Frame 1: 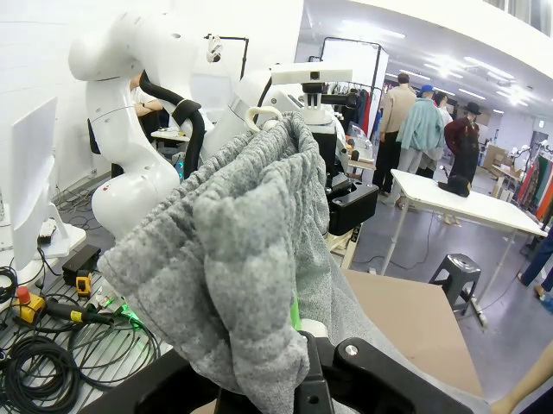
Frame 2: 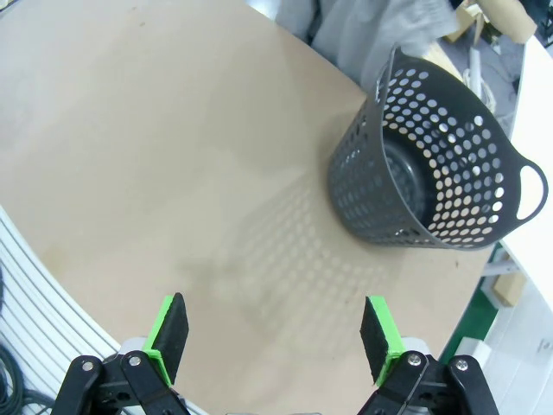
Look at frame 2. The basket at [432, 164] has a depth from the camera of 0.47 meters.
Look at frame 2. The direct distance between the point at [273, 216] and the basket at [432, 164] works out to 0.28 meters.
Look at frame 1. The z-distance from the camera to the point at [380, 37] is 4.62 meters.
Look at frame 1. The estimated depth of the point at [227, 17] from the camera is 3.38 meters.
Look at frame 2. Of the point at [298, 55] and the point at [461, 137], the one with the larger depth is the point at [298, 55].
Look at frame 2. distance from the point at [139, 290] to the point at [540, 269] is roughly 0.90 meters
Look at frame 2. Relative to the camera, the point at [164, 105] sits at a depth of 0.45 meters.
